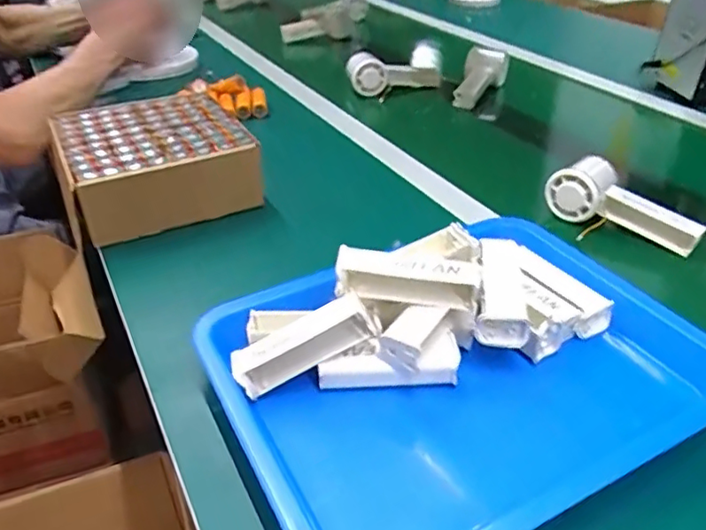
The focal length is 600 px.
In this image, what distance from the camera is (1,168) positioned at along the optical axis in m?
1.149

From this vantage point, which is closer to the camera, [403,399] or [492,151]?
[403,399]

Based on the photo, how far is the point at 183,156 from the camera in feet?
2.017

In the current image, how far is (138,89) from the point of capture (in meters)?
1.180

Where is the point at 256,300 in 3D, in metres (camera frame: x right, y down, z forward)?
(-0.077, 0.028, 0.476)

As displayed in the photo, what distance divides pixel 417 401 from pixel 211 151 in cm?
34.5

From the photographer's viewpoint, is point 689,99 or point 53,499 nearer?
point 53,499

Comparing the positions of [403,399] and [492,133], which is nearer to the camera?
[403,399]

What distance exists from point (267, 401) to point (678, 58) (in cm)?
91.3

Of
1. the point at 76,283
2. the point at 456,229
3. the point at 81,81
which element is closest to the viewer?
the point at 456,229

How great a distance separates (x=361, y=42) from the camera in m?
1.509

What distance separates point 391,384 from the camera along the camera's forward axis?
432 millimetres

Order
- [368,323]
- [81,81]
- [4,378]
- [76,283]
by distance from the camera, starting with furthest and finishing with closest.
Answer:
[81,81] > [76,283] > [4,378] > [368,323]

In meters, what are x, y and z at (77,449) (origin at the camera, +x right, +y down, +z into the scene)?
(-0.381, 0.255, 0.827)

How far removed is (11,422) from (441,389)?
0.601 m

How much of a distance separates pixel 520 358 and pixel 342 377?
0.138 metres

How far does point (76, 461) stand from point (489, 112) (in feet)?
2.864

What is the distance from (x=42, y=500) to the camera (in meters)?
0.733

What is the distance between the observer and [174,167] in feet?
1.964

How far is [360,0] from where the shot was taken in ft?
4.695

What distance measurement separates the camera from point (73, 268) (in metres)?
0.835

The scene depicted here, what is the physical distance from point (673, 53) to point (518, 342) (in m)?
0.807

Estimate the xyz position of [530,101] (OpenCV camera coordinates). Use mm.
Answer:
(328, -302, 1105)
